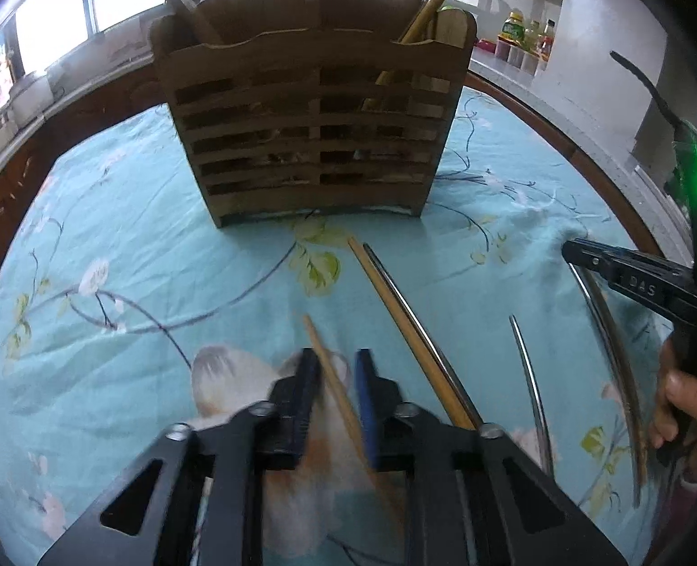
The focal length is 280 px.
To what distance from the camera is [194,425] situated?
0.10 meters

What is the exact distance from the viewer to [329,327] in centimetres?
13.5

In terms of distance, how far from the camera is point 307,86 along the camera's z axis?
0.10m

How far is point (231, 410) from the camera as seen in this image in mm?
108

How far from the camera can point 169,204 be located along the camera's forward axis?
0.574ft

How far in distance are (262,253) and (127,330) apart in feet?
0.31

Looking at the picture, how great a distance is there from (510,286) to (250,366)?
0.16 m

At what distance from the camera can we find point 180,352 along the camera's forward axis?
119 millimetres

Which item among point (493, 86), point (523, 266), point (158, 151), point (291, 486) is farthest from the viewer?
point (493, 86)

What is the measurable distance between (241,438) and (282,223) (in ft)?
0.44

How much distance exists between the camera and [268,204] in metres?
0.16

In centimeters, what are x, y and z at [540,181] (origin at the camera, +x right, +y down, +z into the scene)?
(20.8, -10.9, 23.4)

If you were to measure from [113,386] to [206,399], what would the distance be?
0.198 ft

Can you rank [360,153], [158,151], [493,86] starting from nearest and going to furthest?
[360,153] → [158,151] → [493,86]

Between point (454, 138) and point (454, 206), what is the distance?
0.12 metres

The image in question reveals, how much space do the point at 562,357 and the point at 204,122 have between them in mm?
239

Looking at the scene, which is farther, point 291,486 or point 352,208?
point 352,208

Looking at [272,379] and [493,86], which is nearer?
[272,379]

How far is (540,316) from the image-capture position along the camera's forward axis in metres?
0.15

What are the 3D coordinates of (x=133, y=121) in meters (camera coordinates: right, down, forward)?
(-0.315, -0.245, 0.270)

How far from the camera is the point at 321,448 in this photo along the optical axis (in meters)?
0.10

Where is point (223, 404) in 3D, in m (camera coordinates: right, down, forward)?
(-0.056, 0.055, 0.109)

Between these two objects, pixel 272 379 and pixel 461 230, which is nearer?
pixel 272 379
